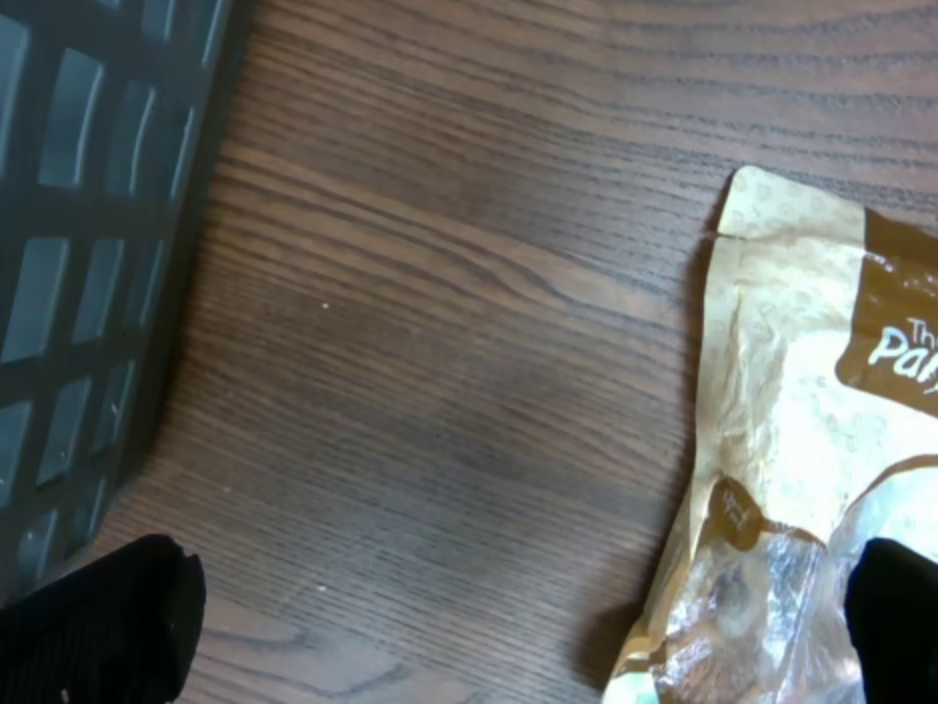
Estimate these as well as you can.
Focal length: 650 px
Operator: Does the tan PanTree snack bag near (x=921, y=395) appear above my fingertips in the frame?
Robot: yes
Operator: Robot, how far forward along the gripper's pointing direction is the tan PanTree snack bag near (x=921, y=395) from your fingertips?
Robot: 98 mm
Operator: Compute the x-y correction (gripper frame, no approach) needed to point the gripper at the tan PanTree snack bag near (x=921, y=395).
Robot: 127 mm to the right, 27 mm down
